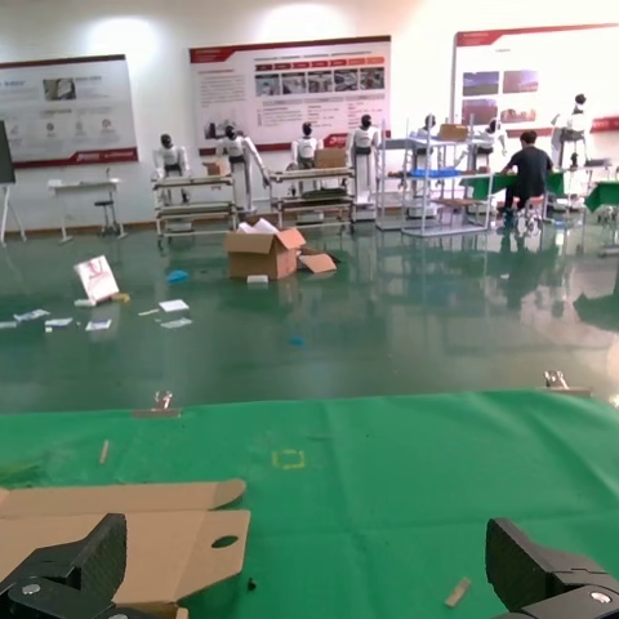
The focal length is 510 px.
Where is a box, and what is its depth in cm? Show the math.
Position in the image: (254, 254)
Endpoints: (229, 256), (296, 253)
Span in the image = sqrt((296 - 229)^2 + (256 - 253)^2) = 67 px
Physical span ≈ 58.7 cm
Distance from the camera = focal length * physical span / span in the image = 510 * 58.7 / 67 = 446.8 cm
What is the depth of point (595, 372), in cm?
266.6
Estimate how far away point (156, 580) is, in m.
0.39
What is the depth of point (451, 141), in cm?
616.2
